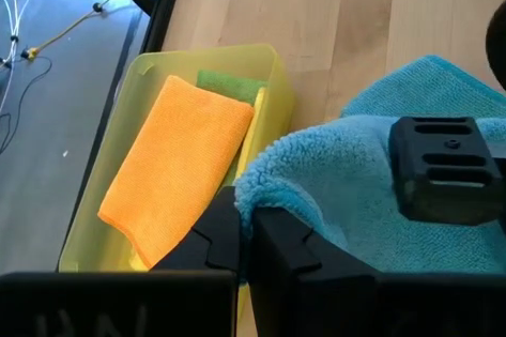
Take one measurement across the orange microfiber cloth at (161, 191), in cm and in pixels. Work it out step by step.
Actual span: about 15.2 cm
Edges: (133, 245), (213, 93)
Span in pixels = sqrt((213 - 133)^2 + (245 - 93)^2) = 172 px
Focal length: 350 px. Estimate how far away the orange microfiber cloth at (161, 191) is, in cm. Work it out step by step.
Depth = focal length * actual span / span in pixels = 350 * 15.2 / 172 = 30.9 cm
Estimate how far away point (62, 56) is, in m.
2.576
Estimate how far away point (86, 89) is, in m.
2.241
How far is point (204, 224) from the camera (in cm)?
7.9
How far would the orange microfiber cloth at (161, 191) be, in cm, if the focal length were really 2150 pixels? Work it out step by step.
Depth = focal length * actual span / span in pixels = 2150 * 15.2 / 172 = 190.0 cm
